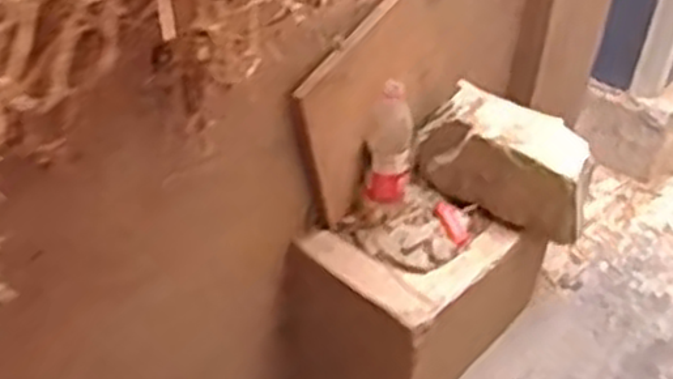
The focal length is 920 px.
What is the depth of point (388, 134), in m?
1.351
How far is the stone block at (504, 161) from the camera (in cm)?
144.5
